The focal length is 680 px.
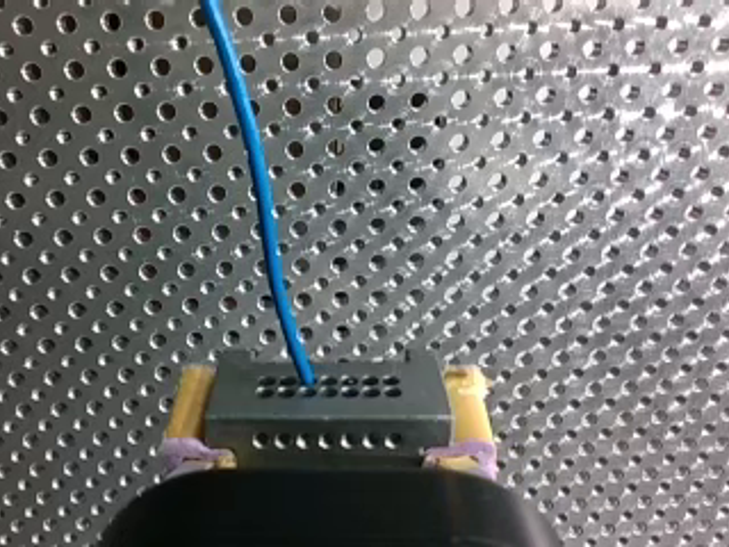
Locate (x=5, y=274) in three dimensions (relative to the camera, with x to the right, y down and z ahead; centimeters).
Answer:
(-18.5, 0.1, 34.5)

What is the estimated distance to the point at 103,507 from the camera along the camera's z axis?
15.72 inches

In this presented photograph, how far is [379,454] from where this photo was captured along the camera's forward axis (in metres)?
0.115

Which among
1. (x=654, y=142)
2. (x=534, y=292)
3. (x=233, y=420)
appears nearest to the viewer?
(x=233, y=420)

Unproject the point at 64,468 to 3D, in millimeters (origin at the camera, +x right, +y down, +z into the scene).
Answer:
(-175, 114, 388)

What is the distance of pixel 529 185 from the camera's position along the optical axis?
34.9cm

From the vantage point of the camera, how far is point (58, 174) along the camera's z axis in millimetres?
330

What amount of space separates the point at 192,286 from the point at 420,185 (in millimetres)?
129

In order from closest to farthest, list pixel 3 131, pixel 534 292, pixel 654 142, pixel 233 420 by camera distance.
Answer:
pixel 233 420 < pixel 3 131 < pixel 654 142 < pixel 534 292

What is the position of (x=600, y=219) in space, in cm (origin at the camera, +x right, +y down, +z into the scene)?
(11.9, -2.7, 35.8)

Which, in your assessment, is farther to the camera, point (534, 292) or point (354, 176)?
point (534, 292)

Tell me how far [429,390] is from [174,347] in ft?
0.895

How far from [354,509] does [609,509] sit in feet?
1.297

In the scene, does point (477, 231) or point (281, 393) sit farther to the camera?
point (477, 231)

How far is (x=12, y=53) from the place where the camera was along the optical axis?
313mm

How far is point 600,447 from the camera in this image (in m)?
0.408

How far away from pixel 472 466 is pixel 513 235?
0.847 ft

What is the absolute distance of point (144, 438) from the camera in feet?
1.265

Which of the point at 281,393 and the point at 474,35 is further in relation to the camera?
the point at 474,35

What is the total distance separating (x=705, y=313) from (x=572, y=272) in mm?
78

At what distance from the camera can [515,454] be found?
40.7 cm

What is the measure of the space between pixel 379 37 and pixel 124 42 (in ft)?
0.383

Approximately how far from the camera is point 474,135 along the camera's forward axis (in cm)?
33.9
